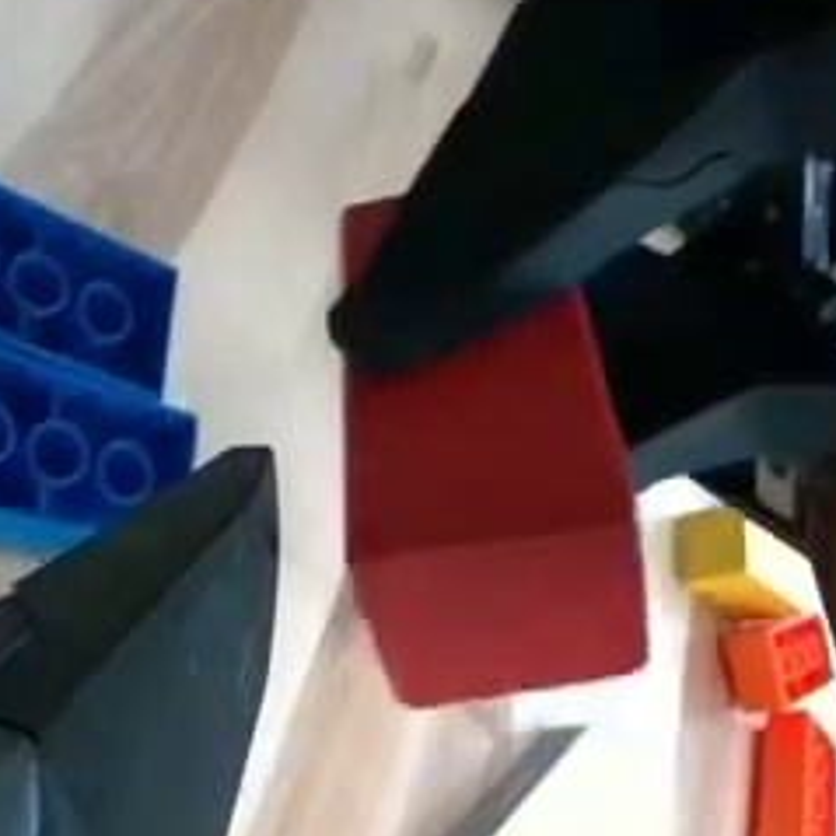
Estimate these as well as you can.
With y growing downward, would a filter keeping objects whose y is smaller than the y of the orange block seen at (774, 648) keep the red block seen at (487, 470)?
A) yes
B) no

A) yes

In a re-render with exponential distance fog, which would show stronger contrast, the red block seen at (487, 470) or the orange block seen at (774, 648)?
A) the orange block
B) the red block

B) the red block

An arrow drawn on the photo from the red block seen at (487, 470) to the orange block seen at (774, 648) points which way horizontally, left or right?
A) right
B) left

A) right

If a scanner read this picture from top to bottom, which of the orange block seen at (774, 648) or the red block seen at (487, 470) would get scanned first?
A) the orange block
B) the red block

B) the red block

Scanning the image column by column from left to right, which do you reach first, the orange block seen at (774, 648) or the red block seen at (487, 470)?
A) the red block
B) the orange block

A) the red block

